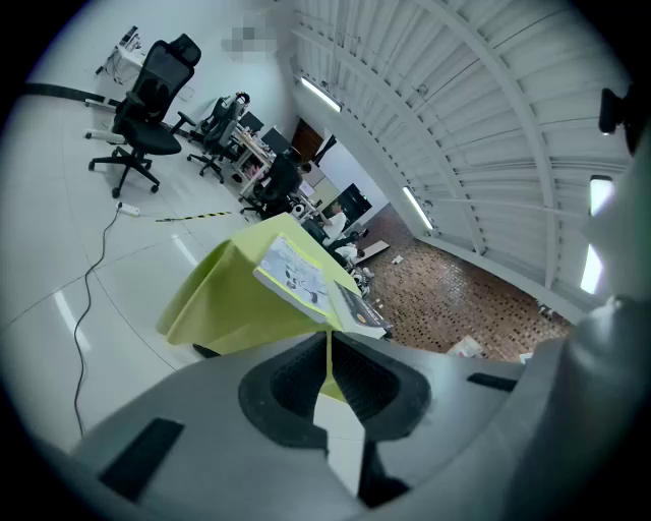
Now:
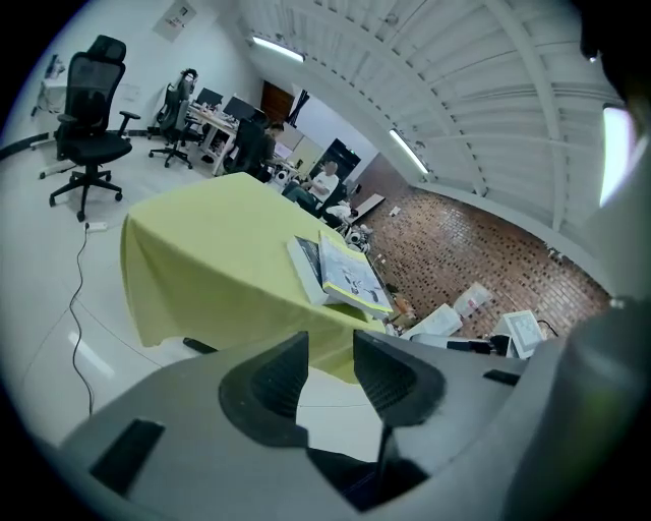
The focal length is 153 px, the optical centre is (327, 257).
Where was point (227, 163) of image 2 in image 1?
[257, 189]
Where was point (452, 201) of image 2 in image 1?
[452, 257]
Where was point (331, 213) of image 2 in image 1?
[338, 252]
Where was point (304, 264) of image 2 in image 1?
[341, 302]
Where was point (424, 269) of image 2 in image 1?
[420, 319]
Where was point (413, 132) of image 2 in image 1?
[424, 191]
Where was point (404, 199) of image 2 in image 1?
[407, 250]
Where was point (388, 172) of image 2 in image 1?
[395, 222]
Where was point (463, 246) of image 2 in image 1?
[458, 301]
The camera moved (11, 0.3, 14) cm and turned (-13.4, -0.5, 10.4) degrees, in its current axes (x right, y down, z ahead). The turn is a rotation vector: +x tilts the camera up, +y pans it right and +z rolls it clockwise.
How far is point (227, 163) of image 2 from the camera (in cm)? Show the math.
Same point in image 1: (257, 189)
Lens distortion: too large to triangulate
Estimated depth ≈ 159.5 cm
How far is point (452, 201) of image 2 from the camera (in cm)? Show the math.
Same point in image 1: (452, 257)
Lens distortion: too large to triangulate
Estimated depth ≈ 260.8 cm
